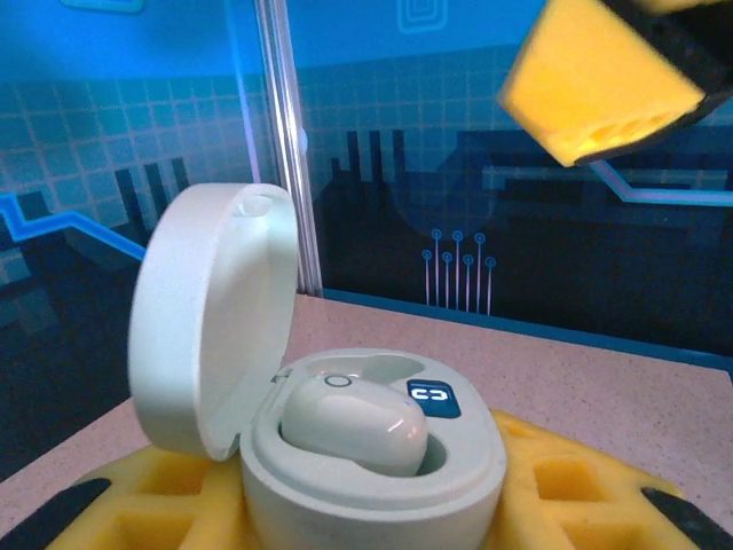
Query: How far away from the viewer does the spot at pixel <67, 25> sit? In mm, please. Return JSON.
Result: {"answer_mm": 490}
Query: Quick one: the spot at pixel <283, 233> nearer the lens than the spot at pixel <72, 205>? Return JSON.
Result: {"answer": true}
Query: For this image, determine the depth of the spot at pixel <730, 260>. In mm, please. Return JSON.
Result: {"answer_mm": 554}
Query: Straight-line distance, the spot at pixel <189, 120> to the spot at pixel <72, 205>? In mm, please. Return JSON.
Result: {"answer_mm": 206}
Query: What's the depth to the spot at pixel <543, 275>? In mm, please. Return JSON.
Result: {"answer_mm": 680}
Query: Find the distance between the spot at pixel <459, 105> and the camera. In mm, please. Return JSON.
Result: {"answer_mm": 648}
Query: Estimate the true distance between the spot at pixel <459, 105> and the spot at pixel <543, 275>. In mm, please. Return JSON.
Result: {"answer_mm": 283}
Query: Depth estimate for the spot at pixel <189, 120>, please. In mm, please. Return JSON.
Result: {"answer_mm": 638}
